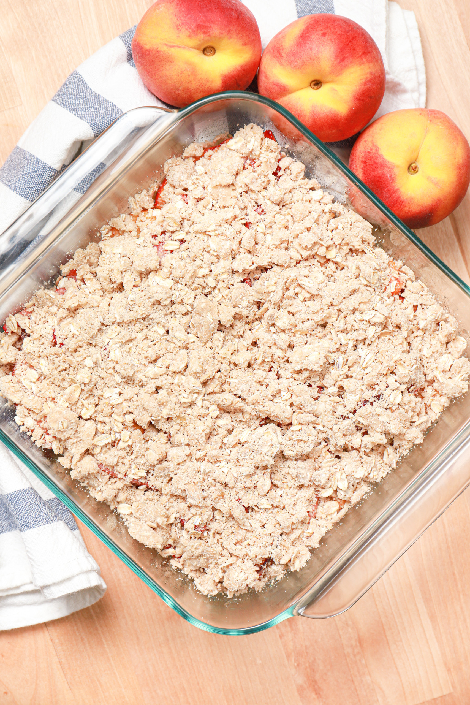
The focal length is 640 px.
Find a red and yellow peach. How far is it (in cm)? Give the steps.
Pixel: (324, 75)
Opposite edges: (277, 34), (372, 116)
Apparent size = sqrt((372 - 277)^2 + (116 - 34)^2) = 125 px
Physical size ≈ 7.5 cm
Distance = focal length * physical size / apparent size = 640 * 7.5 / 125 = 38.4 cm
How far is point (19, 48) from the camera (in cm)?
42.8
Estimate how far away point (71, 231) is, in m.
0.382
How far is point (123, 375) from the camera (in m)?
0.370
